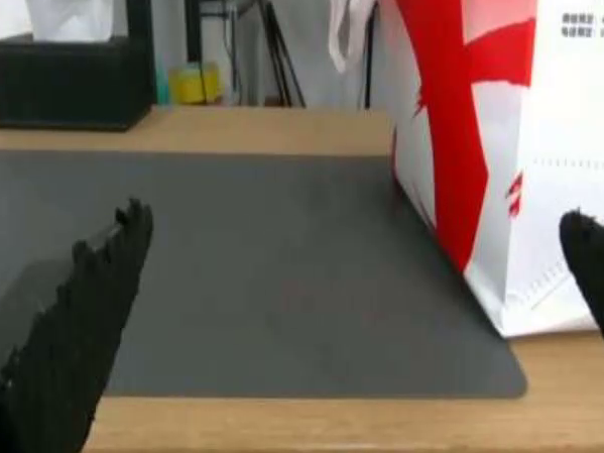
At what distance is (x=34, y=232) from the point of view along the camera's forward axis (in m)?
0.46

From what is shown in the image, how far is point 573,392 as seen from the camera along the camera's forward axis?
30.3cm

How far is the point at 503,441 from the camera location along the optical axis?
0.27 meters

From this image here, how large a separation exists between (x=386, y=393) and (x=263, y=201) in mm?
266

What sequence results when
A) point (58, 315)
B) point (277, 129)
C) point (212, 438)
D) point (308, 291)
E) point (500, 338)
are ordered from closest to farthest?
1. point (58, 315)
2. point (212, 438)
3. point (500, 338)
4. point (308, 291)
5. point (277, 129)

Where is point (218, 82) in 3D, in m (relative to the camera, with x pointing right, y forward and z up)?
(-0.191, 1.127, 0.248)

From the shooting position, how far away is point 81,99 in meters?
0.72

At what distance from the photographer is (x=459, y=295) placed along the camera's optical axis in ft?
1.26

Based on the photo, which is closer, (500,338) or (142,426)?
(142,426)

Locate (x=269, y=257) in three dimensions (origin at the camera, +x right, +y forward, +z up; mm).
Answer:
(-28, 433, -21)

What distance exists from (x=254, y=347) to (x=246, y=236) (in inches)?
5.57

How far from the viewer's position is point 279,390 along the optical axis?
303 mm

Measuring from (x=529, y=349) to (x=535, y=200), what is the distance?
79 millimetres

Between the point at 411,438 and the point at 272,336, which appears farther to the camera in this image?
the point at 272,336

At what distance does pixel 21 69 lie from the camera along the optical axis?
70.9 centimetres

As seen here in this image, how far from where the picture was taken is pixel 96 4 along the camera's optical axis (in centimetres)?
74.0

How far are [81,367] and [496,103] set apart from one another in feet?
0.95

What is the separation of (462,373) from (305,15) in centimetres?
277.4

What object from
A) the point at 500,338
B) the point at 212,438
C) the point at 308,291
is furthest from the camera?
the point at 308,291

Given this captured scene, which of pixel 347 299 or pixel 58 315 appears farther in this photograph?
pixel 347 299

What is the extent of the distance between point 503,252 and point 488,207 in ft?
0.08

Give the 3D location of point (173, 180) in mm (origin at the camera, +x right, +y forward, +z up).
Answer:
(-149, 574, 41)

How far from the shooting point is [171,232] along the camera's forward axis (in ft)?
1.53
